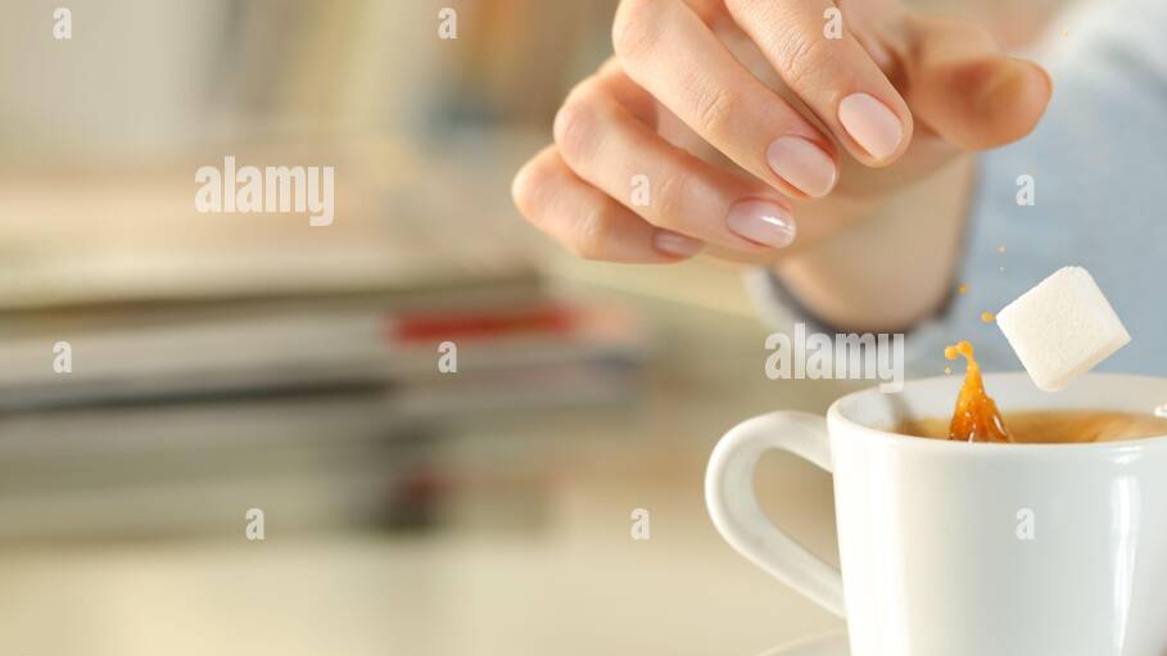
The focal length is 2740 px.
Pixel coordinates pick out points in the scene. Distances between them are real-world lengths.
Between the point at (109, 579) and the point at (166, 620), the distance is 45 mm.
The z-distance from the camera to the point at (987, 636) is 596 mm.
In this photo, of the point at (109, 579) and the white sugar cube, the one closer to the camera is the white sugar cube.
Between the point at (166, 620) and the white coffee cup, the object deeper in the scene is the point at (166, 620).
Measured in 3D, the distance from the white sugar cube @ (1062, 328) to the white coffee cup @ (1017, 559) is 61 mm.
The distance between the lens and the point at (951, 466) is 589 mm.
